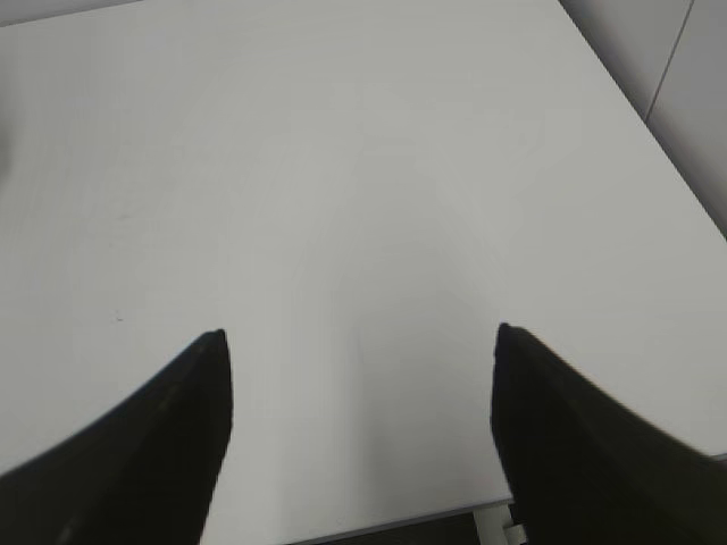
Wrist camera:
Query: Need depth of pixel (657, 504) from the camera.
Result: 6.2 cm
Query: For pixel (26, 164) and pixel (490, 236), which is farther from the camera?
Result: pixel (26, 164)
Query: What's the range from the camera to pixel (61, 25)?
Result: 61.8 cm
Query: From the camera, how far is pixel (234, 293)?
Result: 39.4 cm
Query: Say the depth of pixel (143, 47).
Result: 58.0 cm
